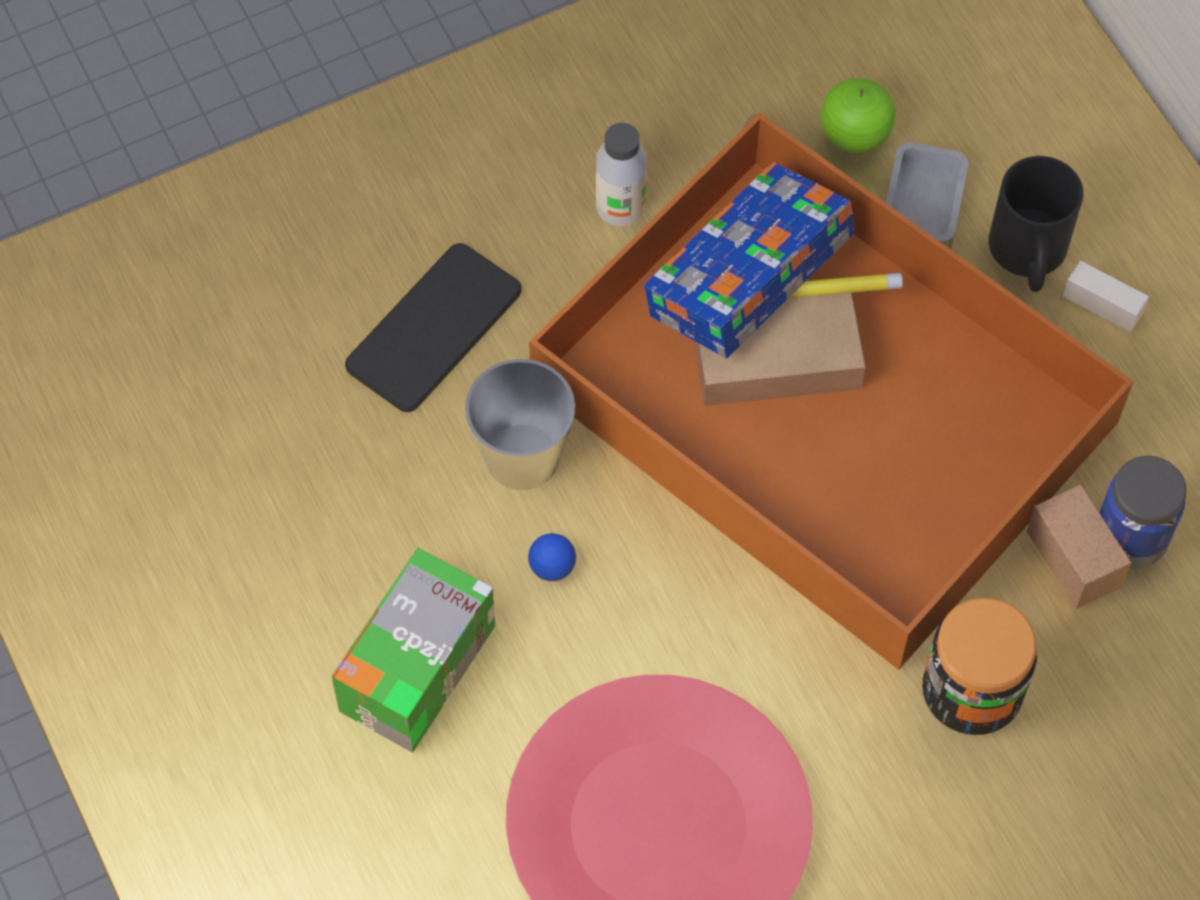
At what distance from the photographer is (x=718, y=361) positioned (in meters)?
2.398

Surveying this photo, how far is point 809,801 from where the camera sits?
2.246 meters

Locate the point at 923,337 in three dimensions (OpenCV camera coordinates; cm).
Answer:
(27.8, -9.7, 245.5)

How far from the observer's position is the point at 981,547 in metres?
2.287

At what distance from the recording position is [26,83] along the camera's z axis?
3.670 meters

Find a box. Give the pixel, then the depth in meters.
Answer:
[414,649], 2.242 meters

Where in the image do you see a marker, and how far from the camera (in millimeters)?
[849,285], 2414 millimeters

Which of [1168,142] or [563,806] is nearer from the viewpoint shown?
[563,806]

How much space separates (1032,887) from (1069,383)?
1.456 ft

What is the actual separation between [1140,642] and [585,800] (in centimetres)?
47.3

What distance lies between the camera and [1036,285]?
242.6cm

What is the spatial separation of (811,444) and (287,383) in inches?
17.66

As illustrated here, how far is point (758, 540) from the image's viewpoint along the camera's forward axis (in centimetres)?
233.1

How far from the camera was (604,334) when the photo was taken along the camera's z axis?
8.055 ft

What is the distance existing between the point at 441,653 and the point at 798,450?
1.217 ft

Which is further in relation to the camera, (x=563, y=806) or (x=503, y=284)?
(x=503, y=284)

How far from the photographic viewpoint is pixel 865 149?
98.95 inches

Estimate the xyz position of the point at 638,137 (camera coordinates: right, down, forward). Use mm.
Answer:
(33, -265, 2420)

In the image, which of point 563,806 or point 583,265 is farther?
point 583,265
